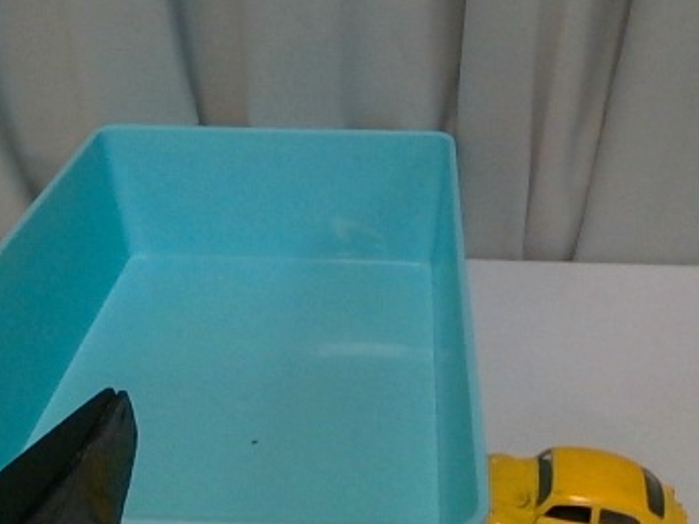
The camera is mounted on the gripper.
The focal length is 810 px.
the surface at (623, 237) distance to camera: 0.574 m
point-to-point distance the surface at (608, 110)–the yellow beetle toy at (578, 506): 0.267 m
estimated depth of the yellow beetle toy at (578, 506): 0.359 m
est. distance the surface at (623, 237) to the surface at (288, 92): 0.258 m
